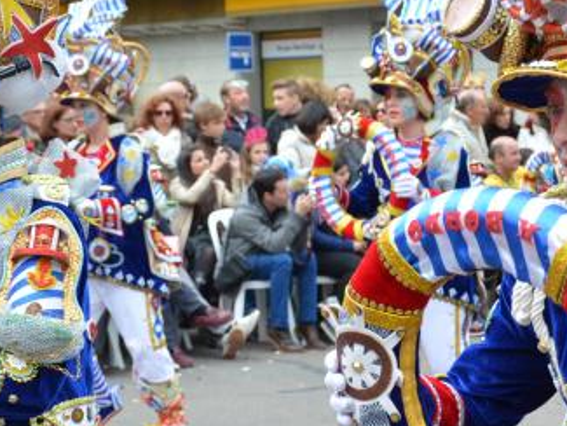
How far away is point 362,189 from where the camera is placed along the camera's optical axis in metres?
8.53

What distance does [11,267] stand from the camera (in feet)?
11.0

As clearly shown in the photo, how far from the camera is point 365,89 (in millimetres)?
21809

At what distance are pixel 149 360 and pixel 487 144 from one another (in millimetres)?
5820

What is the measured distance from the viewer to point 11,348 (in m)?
3.26

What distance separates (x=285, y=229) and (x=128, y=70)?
276 cm

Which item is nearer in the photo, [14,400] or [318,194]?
[14,400]

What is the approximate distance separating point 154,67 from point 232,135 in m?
12.8

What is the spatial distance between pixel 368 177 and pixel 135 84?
189 centimetres

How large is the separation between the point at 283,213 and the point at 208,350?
121 cm

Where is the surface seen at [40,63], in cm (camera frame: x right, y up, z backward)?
(-59, 36, -366)

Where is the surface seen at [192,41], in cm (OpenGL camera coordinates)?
(-156, 295, -2583)

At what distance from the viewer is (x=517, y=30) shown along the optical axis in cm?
260

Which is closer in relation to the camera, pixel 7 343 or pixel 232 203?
pixel 7 343

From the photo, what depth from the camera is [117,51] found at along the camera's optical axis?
894cm

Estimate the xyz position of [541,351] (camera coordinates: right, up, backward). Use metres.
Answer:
(0.48, -0.26, -2.78)

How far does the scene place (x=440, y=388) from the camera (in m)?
2.71

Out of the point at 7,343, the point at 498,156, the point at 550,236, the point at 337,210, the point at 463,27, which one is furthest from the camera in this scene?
the point at 498,156

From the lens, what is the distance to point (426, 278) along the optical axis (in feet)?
7.54

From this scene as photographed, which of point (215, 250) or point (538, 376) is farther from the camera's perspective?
point (215, 250)

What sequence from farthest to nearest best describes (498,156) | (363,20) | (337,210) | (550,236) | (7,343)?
(363,20) > (498,156) > (337,210) > (7,343) > (550,236)

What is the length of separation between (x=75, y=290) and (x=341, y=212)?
193 inches

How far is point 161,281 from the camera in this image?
8.61 m
